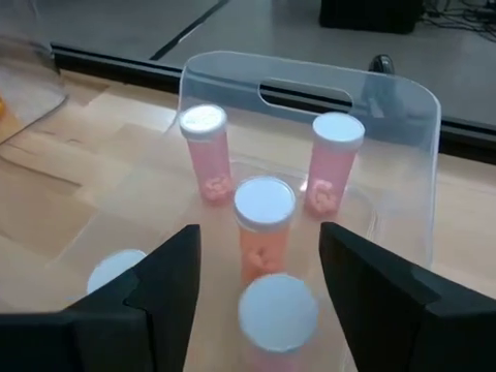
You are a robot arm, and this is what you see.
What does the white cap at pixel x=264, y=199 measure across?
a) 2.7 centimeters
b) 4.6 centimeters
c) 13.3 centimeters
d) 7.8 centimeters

a

